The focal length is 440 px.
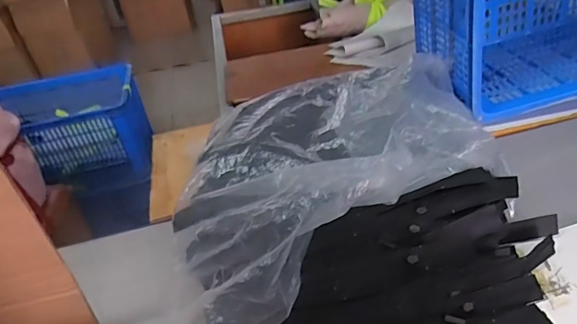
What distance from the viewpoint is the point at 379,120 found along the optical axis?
22.92 inches

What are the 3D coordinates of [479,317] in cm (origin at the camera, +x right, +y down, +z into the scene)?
(21.9, 17.9, 48.4)

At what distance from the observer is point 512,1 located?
100.6 centimetres

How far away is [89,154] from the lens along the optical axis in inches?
59.95

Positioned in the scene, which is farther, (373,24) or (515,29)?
(373,24)

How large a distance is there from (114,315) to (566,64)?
978mm

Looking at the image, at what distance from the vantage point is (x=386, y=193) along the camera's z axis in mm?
481

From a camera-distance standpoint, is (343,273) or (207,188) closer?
(343,273)

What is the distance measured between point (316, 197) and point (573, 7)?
972mm

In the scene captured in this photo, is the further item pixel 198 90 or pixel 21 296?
pixel 198 90

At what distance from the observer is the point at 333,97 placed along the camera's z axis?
70.8cm

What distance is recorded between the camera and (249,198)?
0.518m

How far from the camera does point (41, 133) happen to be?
4.799 feet

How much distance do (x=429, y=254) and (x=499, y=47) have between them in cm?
70.7

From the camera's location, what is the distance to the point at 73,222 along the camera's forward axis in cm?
143.5

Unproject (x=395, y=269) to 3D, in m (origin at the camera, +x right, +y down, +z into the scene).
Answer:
(0.130, 0.131, 0.522)

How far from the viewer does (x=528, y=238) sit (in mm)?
569

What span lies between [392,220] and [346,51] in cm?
69.4

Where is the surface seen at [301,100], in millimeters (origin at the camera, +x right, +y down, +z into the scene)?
(23, -98, 710)

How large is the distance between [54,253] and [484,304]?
0.485 meters

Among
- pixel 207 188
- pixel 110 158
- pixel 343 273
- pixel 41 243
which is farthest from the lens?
pixel 110 158

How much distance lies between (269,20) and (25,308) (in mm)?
1373

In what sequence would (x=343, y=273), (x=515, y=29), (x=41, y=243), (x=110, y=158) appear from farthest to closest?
1. (x=110, y=158)
2. (x=515, y=29)
3. (x=343, y=273)
4. (x=41, y=243)
